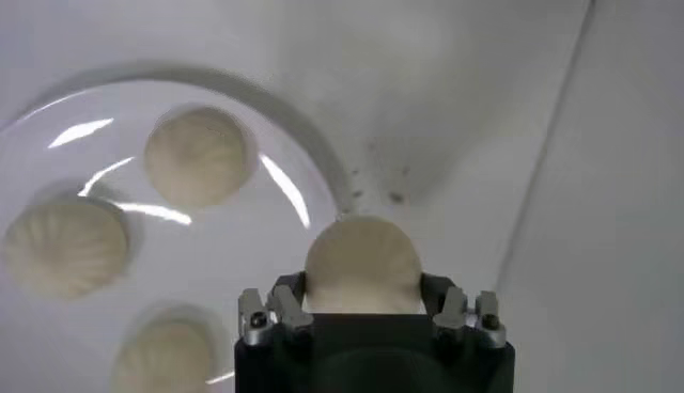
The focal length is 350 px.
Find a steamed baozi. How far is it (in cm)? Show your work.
Location: (196, 161)
Opposite edges: (146, 164), (245, 152)
Size in pixels = √((245 − 146)² + (164 − 152)²) = 100 px
True size ≈ 9.4 cm
Distance = focal length × true size / size in pixels = 350 × 9.4 / 100 = 32.9 cm
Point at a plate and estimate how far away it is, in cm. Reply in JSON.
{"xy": [212, 251], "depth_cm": 36.3}
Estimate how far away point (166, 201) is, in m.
0.35
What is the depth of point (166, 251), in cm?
35.3
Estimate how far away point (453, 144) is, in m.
0.42
